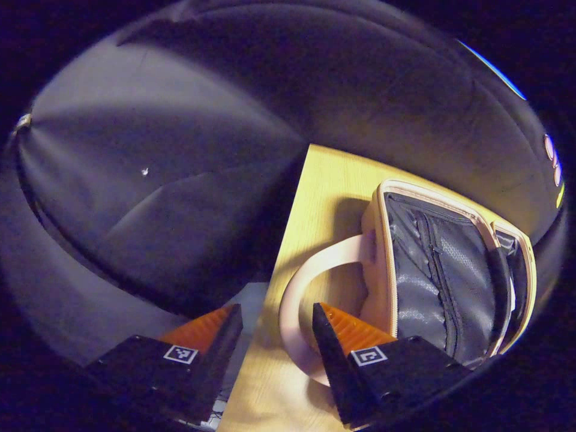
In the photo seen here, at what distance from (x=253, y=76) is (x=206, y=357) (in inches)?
11.10

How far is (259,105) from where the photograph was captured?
21.0cm

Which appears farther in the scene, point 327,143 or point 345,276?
point 327,143

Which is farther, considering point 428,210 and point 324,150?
point 324,150

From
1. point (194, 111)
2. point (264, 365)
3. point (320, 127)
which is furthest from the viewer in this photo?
point (320, 127)

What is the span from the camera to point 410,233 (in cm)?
18.1

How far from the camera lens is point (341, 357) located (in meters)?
0.066

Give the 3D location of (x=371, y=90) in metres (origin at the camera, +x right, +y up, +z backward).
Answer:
(0.100, 0.167, -0.165)

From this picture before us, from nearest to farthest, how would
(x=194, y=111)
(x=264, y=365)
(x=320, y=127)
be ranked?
(x=264, y=365), (x=194, y=111), (x=320, y=127)

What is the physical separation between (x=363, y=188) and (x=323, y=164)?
74 mm

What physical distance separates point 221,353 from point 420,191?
0.890 ft

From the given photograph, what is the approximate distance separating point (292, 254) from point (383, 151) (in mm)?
237

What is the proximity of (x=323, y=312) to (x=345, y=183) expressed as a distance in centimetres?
20.7

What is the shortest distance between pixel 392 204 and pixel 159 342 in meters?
0.241

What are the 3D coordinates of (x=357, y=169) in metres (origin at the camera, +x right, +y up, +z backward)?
(0.113, 0.085, -0.287)

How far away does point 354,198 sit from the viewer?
0.255 meters

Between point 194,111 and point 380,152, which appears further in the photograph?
point 380,152

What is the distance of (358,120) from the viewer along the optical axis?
0.222 m

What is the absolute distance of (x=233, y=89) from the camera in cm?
17.7

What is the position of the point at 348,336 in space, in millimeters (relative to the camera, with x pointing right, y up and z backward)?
(36, -77, -85)

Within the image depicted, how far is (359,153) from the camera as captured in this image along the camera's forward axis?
0.294 meters

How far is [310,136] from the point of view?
10.90 inches

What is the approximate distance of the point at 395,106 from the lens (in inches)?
6.92
